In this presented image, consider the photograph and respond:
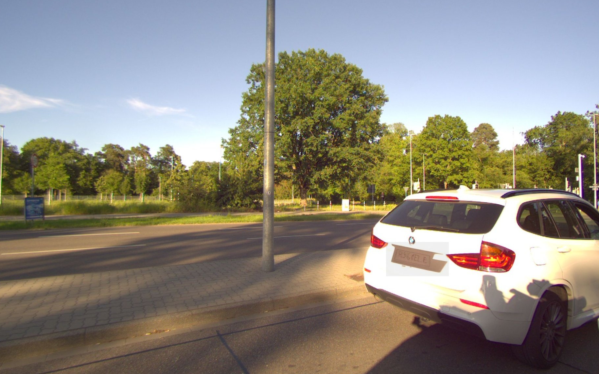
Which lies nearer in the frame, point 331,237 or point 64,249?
point 64,249

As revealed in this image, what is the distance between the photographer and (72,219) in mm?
15098

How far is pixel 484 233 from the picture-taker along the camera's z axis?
8.47 feet

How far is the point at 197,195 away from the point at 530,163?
77.5 m

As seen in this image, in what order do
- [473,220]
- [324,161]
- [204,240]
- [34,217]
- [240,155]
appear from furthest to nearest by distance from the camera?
[324,161] > [240,155] > [34,217] > [204,240] > [473,220]

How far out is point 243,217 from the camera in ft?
58.5

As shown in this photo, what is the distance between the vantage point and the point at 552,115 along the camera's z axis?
3038 inches

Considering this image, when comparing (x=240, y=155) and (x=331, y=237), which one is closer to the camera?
(x=331, y=237)

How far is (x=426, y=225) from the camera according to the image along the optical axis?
2.86 meters

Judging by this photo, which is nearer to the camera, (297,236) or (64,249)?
(64,249)

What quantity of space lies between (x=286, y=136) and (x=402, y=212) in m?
33.6

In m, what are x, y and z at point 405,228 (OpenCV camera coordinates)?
(0.95, 0.36, 2.88)

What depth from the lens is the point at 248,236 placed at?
1015 cm

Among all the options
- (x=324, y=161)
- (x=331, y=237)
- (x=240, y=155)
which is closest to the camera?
(x=331, y=237)

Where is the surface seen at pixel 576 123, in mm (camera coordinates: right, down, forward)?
(57023, -12586, 66143)

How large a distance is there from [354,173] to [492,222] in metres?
42.9

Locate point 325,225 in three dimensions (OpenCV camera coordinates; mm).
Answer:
(1107, 1630, 14027)

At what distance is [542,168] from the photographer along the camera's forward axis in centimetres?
7040

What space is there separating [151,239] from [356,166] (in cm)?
3603

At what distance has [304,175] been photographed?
42.2m

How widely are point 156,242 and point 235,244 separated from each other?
2.22m

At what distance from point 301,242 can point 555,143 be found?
8114 centimetres

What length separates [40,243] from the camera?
857 centimetres
